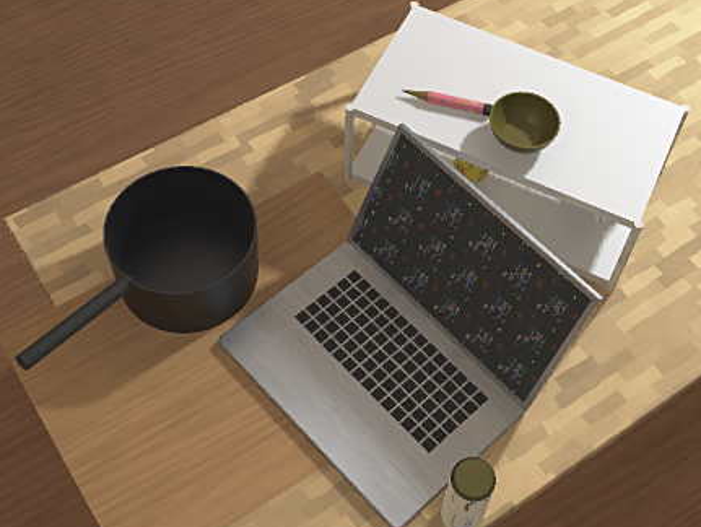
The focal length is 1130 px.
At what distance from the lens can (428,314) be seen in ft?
5.098

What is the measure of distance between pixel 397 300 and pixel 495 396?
191 millimetres

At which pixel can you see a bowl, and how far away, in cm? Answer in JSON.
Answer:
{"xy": [524, 122], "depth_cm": 152.7}

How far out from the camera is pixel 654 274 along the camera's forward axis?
161.6 cm

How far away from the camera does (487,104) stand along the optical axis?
1.526 metres

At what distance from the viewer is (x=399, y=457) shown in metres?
1.456

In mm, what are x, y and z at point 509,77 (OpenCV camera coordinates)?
(225, -263, 1573)

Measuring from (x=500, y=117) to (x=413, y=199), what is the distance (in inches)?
6.45

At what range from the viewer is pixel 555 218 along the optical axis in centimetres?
164.0

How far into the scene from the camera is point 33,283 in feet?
7.774

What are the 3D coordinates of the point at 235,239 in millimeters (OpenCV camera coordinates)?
(-164, -34, 1623)

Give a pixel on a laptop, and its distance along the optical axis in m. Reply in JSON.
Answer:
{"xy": [413, 332], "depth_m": 1.545}

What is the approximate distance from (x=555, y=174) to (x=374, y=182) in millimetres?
246

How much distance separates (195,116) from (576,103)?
124.8cm

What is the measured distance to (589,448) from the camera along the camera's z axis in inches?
58.29

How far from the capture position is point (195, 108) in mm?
2611

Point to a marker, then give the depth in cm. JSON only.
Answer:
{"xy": [452, 101], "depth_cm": 152.9}

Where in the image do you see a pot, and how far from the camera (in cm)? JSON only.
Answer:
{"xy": [171, 254], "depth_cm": 160.8}
